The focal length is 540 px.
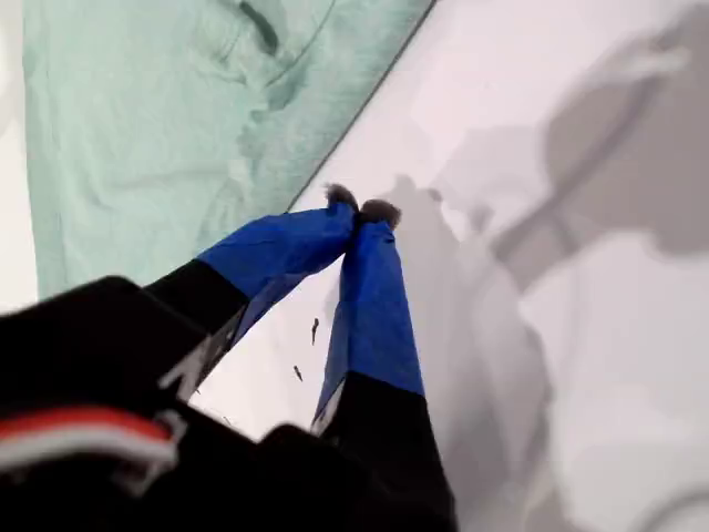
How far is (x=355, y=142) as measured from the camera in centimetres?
22.6

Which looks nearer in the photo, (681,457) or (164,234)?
(681,457)

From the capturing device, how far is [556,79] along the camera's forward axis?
18.5 cm

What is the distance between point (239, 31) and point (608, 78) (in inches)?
5.96

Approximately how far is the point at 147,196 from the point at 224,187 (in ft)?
0.19

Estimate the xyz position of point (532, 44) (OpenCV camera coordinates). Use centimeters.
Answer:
(6.3, -7.6, 18.9)

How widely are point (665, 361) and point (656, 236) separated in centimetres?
3.9

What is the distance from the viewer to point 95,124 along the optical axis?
1.027 feet

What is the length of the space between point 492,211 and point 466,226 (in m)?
0.01

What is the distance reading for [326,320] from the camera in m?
0.23

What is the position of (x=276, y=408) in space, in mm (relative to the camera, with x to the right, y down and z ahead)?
(-34, 65, 249)

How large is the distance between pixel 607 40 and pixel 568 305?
3.42 inches

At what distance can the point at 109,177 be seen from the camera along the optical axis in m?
0.31

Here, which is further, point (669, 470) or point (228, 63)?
point (228, 63)

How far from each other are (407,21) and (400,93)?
2.7cm

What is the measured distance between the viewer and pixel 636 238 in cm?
17.3

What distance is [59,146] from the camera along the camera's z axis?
1.088 feet

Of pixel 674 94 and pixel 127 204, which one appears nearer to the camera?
pixel 674 94

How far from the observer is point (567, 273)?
0.601ft

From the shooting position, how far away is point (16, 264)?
1.173 feet

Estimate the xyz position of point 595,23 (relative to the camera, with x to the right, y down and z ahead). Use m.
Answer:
(0.080, -0.079, 0.179)
